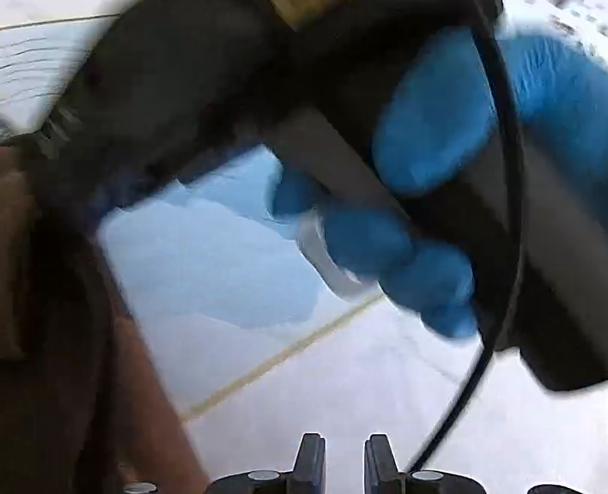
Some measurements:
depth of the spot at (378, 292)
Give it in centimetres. approximately 28.3 centimetres
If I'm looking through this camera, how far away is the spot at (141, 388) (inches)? approximately 7.3 inches
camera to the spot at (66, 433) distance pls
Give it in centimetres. approximately 15.6 centimetres
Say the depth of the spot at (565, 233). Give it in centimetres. approximately 11.0 centimetres
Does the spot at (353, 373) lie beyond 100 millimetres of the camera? yes
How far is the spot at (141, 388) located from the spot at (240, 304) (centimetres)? approximately 6.3 centimetres
